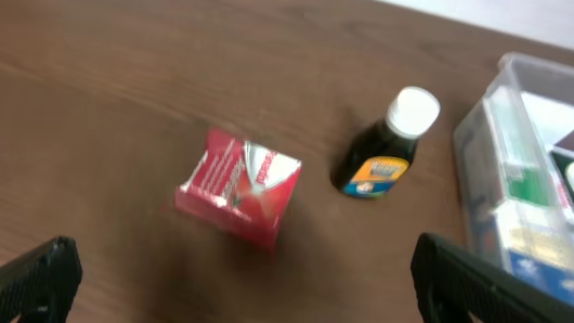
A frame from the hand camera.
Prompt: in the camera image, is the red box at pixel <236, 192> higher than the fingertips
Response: Yes

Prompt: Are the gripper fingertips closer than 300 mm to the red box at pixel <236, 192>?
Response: Yes

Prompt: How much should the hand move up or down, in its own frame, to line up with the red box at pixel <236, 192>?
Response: Down: 9.0 cm

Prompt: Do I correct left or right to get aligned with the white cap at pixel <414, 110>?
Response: Right

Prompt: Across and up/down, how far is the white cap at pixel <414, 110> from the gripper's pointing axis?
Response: Right: 12.2 cm, down: 2.2 cm

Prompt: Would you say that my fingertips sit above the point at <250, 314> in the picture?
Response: Yes

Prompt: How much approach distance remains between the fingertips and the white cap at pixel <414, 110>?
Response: Approx. 15.1 cm

